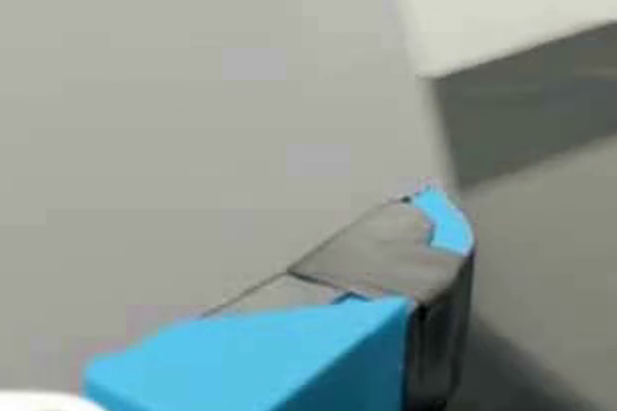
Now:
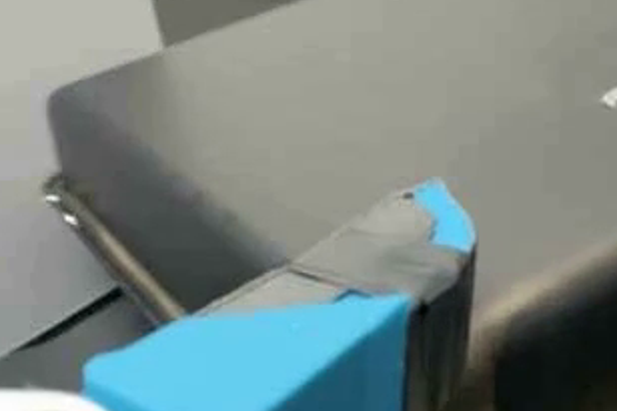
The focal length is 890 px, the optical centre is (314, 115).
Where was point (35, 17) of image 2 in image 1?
[331, 161]
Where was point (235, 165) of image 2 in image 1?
out of view
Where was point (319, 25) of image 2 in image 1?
out of view
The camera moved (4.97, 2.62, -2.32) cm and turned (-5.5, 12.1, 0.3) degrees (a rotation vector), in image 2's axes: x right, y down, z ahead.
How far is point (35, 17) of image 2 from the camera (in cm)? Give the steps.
Same point in image 1: (331, 161)
Lens distortion: small
Without the rotation = (331, 161) rotated by (5.5, -12.1, -0.3) degrees = (141, 76)
Parallax in x = 141 - 35 = 106 px
Pixels from centre = 141 - 314 = -173 px
Depth = (focal length · move right - pixels from centre · move ahead) / parallax = (890 · 4.97 - (-173) · (-2.32)) / 106 = (4423.3 - 401.36) / 106 = 4021.94 / 106 = 37.9 cm
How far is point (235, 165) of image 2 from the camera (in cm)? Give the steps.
Same point in image 1: out of view, so can't triangulate
Estimated depth ≈ 26.0 cm
